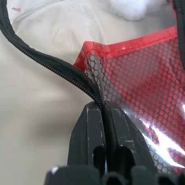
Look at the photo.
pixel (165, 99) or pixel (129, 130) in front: Pixel (129, 130)
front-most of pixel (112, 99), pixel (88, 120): Pixel (88, 120)
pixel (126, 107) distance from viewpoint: 110 millimetres
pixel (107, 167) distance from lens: 67 millimetres
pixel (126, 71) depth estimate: 120 millimetres
